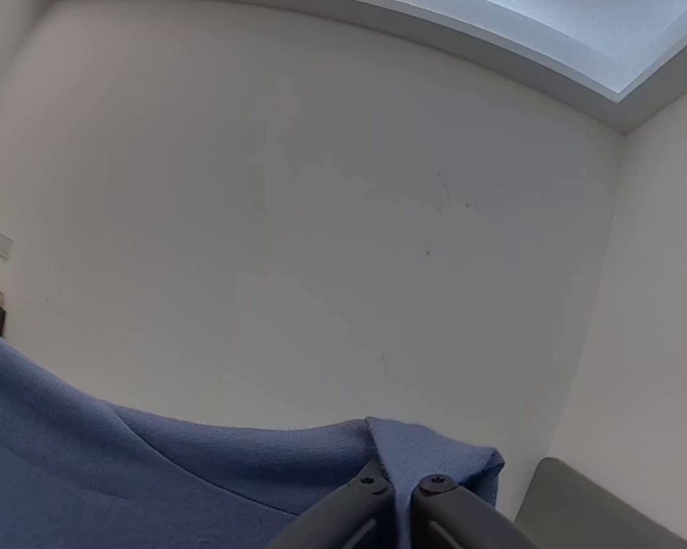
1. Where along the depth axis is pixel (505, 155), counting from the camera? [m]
1.315 m
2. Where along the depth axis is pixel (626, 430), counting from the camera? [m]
0.822 m
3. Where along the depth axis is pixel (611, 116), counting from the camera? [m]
1.255 m
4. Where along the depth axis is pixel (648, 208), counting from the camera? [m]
1.047 m
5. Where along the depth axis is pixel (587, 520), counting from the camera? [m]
0.744 m
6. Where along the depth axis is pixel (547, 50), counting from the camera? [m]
1.250 m
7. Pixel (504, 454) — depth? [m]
1.169 m
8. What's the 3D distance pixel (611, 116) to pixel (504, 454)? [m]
1.429 m
